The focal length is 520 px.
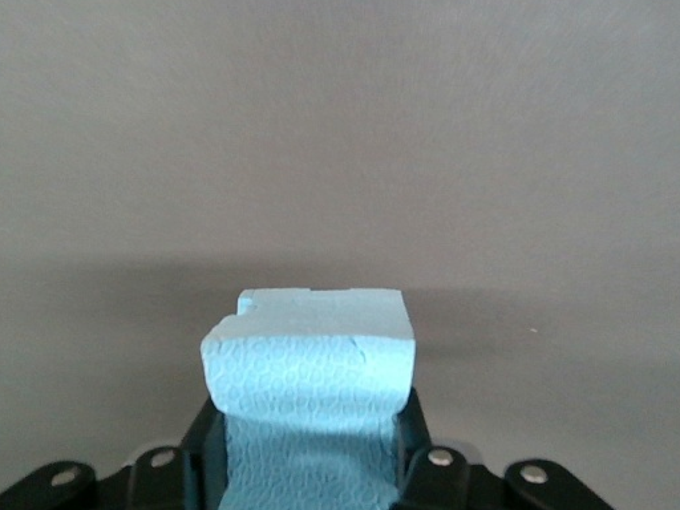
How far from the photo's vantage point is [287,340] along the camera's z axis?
0.443 feet

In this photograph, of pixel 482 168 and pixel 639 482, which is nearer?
pixel 482 168

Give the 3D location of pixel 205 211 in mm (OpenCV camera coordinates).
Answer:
(-69, -22, 261)

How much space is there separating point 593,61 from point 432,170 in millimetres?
90

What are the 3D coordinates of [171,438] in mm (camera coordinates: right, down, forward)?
(-95, 103, 290)

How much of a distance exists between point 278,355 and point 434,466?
0.155 ft

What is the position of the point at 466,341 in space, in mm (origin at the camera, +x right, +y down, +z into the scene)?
(66, 45, 270)

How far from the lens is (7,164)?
0.856 feet

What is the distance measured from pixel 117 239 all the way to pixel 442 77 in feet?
0.603

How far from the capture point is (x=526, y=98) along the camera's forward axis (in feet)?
0.797

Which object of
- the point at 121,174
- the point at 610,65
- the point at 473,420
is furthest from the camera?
the point at 473,420

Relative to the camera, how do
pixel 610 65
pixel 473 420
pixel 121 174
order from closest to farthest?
pixel 610 65 < pixel 121 174 < pixel 473 420

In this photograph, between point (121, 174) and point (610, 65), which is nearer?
point (610, 65)

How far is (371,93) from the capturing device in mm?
245

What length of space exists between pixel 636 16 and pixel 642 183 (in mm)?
78

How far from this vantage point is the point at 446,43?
0.239 meters

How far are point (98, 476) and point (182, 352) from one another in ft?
0.311

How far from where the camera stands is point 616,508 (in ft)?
0.942

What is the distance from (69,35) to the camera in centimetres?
24.6

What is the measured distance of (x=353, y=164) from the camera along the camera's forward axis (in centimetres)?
25.3

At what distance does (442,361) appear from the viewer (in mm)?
273

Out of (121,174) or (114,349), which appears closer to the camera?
(121,174)
